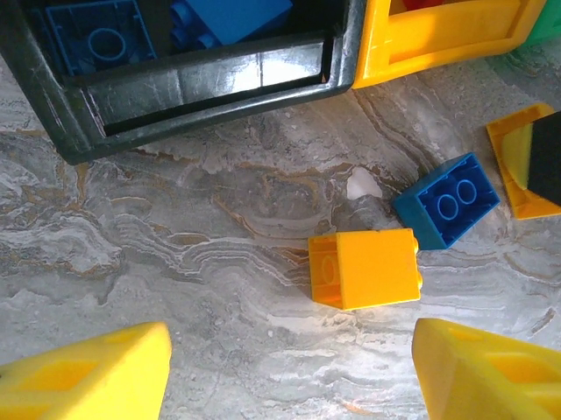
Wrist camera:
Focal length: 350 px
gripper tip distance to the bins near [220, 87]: 9.3 cm
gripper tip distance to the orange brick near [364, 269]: 6.0 cm
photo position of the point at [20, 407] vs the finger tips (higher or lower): lower
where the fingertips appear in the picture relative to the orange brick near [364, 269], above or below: below
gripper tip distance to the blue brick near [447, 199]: 12.4 cm
